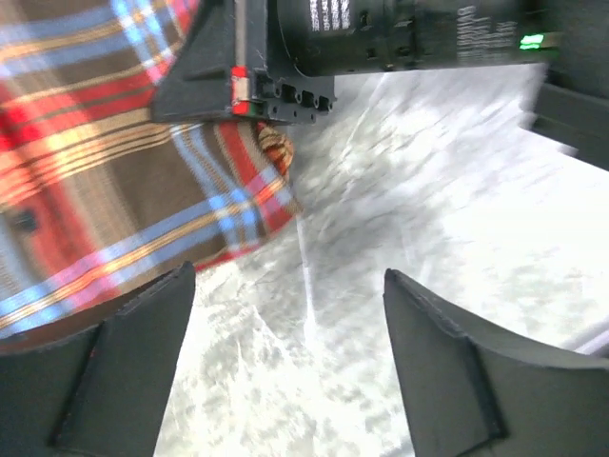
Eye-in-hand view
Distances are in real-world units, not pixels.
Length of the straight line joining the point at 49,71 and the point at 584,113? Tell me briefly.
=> Roughly 24.5 centimeters in a straight line.
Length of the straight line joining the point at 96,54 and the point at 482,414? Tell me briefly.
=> Roughly 24.5 centimeters in a straight line.
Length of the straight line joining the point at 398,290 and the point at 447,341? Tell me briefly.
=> Roughly 4.5 centimeters in a straight line.
